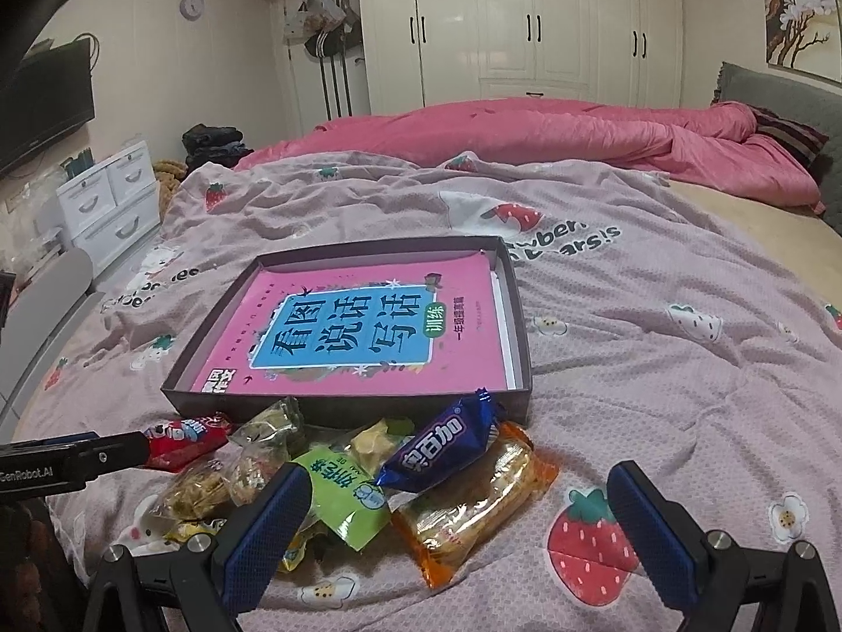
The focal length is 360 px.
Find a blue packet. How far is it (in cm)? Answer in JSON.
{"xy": [445, 449], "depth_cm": 16.2}
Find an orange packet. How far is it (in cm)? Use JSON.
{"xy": [476, 507], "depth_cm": 17.3}
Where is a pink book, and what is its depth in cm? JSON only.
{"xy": [361, 334], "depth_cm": 30.6}
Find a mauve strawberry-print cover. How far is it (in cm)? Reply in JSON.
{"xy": [699, 391], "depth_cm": 22.9}
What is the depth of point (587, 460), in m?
0.196
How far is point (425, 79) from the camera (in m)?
1.933
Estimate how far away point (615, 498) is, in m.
0.102
